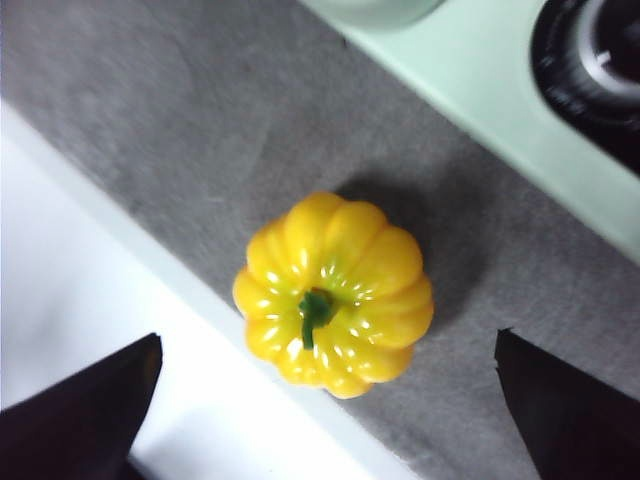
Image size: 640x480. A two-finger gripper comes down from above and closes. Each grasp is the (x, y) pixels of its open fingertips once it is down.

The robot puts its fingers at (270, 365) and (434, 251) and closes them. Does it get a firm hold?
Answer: Yes

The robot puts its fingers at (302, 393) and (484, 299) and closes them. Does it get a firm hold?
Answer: No

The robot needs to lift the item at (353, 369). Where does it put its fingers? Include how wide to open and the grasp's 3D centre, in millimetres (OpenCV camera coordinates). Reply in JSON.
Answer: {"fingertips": [[268, 209], [396, 386]], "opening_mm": 90, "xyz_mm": [1, 24, 187]}

